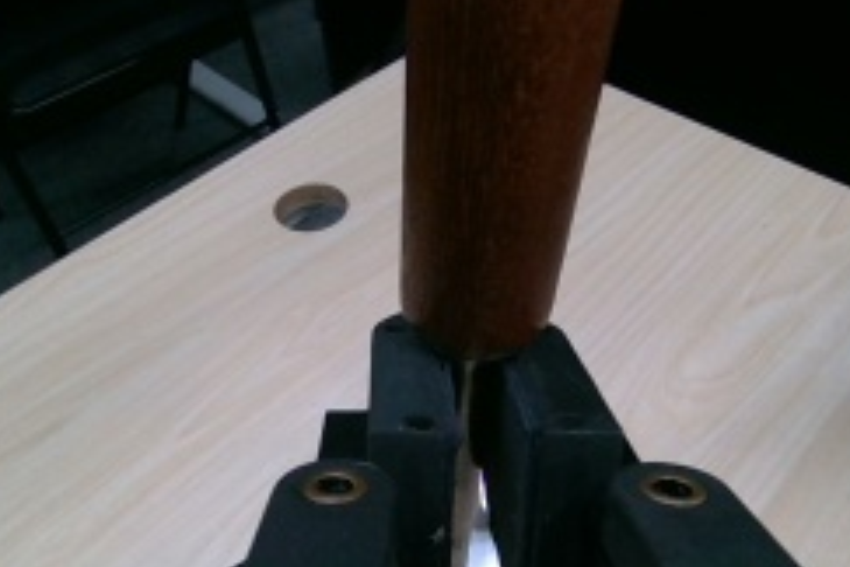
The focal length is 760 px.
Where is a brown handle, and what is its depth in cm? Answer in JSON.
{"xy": [512, 15], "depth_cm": 6.6}
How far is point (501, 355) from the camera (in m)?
0.096
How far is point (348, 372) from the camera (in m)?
0.417
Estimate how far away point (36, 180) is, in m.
1.568
